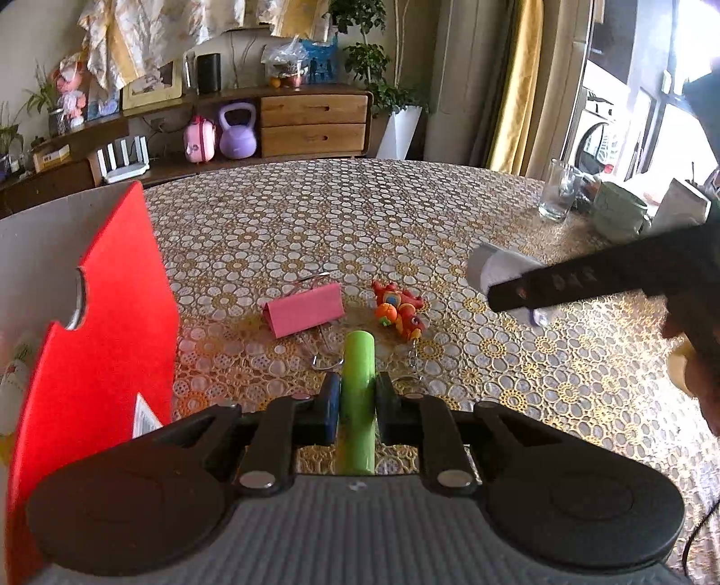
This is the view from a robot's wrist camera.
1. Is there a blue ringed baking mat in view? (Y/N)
N.
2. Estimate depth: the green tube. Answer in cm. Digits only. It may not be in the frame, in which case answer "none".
13.2
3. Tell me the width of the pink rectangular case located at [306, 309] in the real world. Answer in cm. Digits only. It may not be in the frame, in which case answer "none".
2.6
